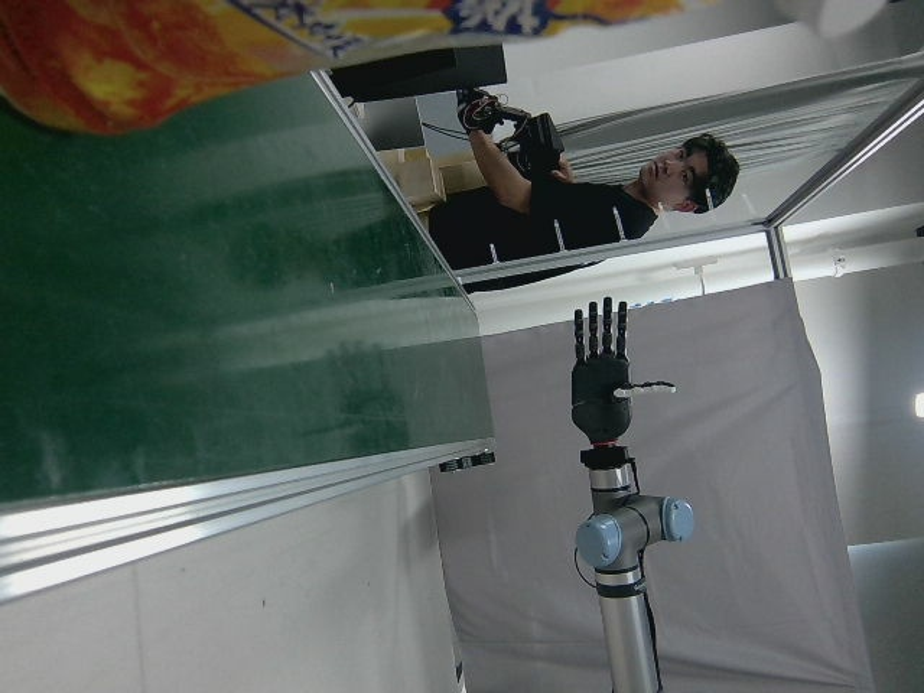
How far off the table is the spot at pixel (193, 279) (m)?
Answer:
0.000
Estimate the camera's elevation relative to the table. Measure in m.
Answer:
0.114
